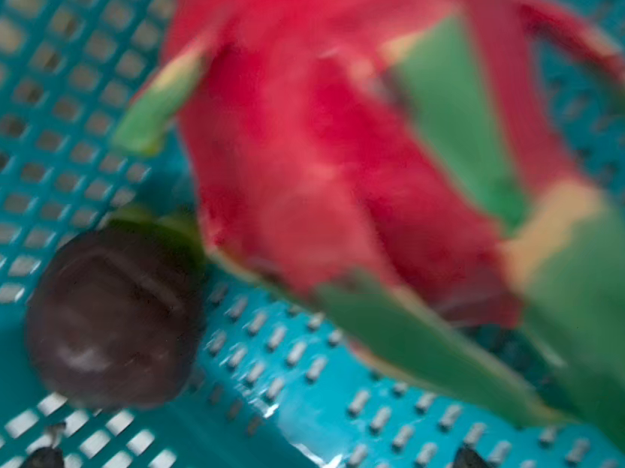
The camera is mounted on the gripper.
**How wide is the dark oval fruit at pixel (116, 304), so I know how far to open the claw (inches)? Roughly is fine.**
Close to 2 inches.

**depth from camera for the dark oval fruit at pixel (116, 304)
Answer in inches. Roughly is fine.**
6 inches, roughly.

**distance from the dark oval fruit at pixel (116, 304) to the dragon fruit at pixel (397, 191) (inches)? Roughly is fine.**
~4 inches

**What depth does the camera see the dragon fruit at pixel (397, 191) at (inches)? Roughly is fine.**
The depth is 4 inches.

